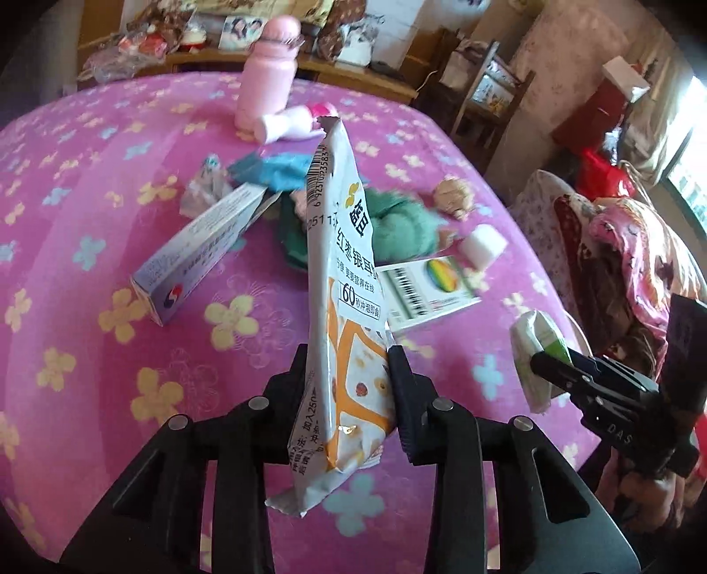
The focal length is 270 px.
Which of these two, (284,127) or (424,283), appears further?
(284,127)

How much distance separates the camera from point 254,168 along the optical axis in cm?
18.1

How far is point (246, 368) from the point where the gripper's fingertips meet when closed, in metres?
0.068

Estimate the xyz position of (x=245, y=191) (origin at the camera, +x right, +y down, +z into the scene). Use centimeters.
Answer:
(-7.4, -6.9, 17.3)

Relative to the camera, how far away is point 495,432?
0.218 feet

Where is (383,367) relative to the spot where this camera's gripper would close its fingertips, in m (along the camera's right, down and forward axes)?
(0.013, -0.005, -0.031)

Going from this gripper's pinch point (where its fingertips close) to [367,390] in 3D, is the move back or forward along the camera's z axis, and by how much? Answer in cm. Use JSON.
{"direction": "back", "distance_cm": 4.5}

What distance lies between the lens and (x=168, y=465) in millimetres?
46

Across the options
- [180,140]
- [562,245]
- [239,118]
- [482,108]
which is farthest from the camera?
[482,108]

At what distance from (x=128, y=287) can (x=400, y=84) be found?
5.175ft

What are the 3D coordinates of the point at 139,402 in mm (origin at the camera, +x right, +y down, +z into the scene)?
(-124, 67, 115)

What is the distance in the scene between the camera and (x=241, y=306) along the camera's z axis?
0.174m

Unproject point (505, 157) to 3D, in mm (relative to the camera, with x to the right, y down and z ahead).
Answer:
(976, -823, 1366)

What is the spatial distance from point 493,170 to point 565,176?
0.492 metres

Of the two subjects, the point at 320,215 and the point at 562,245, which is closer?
the point at 320,215

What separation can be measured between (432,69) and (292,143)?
62.82 inches

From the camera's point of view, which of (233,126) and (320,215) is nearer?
(320,215)

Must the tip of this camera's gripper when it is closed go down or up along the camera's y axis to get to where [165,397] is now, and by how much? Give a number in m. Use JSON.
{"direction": "down", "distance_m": 0.029}

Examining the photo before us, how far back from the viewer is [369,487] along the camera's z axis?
13.2cm

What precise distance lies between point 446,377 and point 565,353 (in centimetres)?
10.6

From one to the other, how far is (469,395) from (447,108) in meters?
1.477

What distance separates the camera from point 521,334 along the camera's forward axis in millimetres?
178

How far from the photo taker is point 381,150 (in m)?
0.384

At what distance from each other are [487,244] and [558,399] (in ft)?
0.647

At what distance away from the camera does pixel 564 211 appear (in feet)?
2.218

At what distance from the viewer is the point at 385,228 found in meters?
0.205

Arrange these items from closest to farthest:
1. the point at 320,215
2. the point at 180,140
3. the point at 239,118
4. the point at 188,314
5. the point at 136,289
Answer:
the point at 320,215 → the point at 136,289 → the point at 188,314 → the point at 180,140 → the point at 239,118
